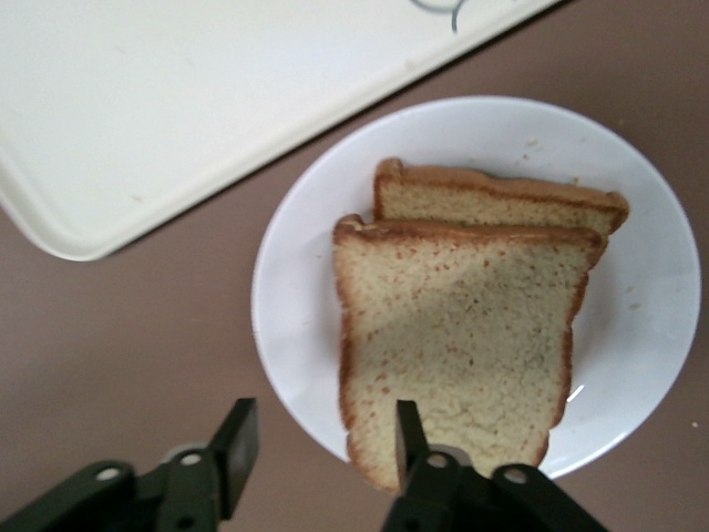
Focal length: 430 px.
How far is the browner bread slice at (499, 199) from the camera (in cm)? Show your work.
True span ≈ 11.4 cm
Endpoints: (373, 188), (628, 211)
Apparent span = √((628 - 373)² + (211 - 188)²) = 256 px
Depth = focal length · true span / apparent span = 430 · 11.4 / 256 = 19.1 cm
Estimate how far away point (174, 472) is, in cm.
11.0
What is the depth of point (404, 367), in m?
0.20
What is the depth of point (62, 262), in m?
0.27
